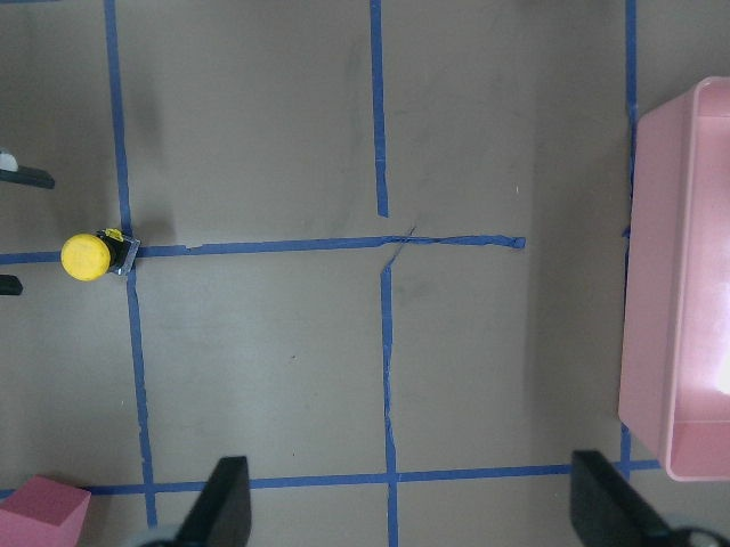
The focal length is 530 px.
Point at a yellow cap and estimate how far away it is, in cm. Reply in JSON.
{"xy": [84, 253], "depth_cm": 42.5}
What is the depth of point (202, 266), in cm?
50.5
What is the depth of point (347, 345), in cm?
51.5
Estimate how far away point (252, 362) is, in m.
0.52
